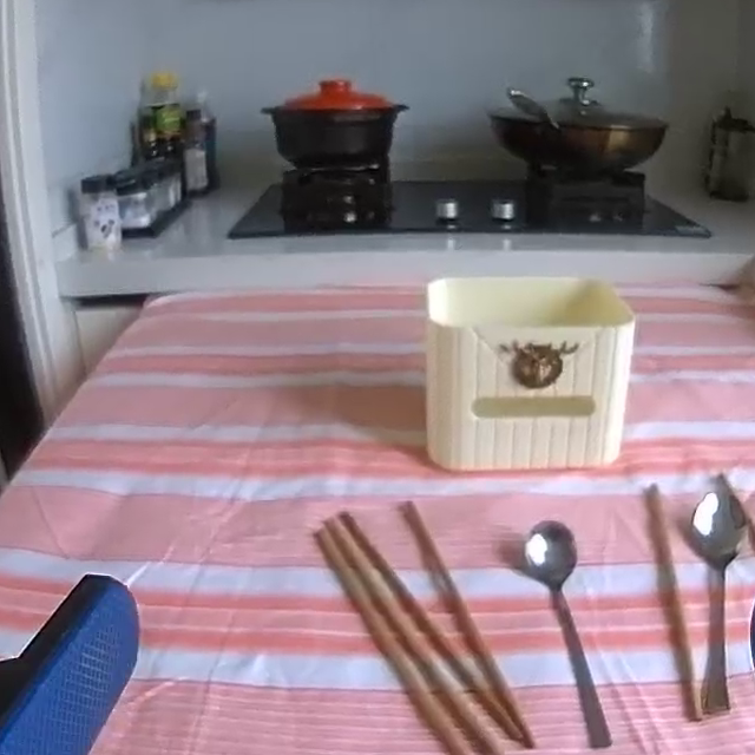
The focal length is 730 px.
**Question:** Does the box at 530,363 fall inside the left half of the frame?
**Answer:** no

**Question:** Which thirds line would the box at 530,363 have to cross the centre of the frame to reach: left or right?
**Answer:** left

